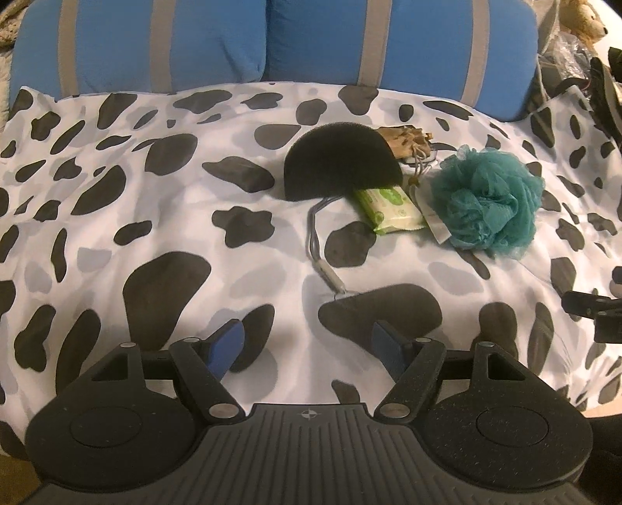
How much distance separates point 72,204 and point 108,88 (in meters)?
0.29

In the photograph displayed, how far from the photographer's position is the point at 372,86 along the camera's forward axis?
0.47 meters

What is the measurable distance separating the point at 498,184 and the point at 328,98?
1.108 ft

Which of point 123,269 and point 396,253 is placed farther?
point 396,253

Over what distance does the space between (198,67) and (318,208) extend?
375 millimetres

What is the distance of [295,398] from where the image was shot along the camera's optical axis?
0.626 ft

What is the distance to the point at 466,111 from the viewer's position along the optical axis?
0.46 meters

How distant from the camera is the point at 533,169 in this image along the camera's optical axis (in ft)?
1.29

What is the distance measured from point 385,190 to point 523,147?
42.4 cm

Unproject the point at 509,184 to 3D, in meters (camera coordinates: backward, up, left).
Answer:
(-0.224, 0.072, -0.193)

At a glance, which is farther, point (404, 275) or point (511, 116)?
point (511, 116)

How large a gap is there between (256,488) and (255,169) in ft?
1.08

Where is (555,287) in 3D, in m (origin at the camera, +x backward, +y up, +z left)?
(-0.253, -0.034, -0.297)

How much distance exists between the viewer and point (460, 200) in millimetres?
252

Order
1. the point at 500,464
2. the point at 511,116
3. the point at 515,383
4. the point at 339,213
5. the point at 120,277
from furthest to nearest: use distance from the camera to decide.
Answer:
1. the point at 511,116
2. the point at 339,213
3. the point at 120,277
4. the point at 515,383
5. the point at 500,464

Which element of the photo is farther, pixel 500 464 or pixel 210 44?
pixel 210 44

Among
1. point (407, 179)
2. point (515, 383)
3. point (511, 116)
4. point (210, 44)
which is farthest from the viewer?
point (511, 116)

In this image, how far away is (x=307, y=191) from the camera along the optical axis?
29.5 cm

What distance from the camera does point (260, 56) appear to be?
1.413ft

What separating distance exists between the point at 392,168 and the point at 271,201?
0.441 feet

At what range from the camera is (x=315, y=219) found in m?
0.29

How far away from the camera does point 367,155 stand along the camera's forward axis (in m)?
0.27

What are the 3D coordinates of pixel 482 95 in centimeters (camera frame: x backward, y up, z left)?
(-46.1, 34.8, -36.8)
